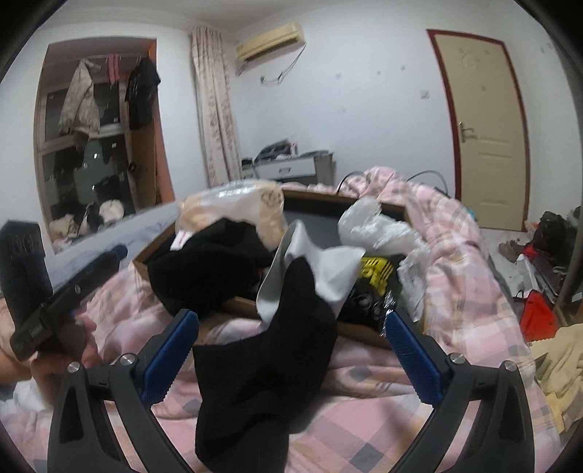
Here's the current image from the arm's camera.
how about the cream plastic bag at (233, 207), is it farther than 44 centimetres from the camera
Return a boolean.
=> false
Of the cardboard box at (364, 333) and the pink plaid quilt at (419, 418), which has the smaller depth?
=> pink plaid quilt
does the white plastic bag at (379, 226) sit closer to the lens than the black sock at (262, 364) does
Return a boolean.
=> false
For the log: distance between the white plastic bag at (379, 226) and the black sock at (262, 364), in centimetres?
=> 14.5
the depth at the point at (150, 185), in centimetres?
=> 166.0
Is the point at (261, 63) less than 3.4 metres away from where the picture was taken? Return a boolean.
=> true
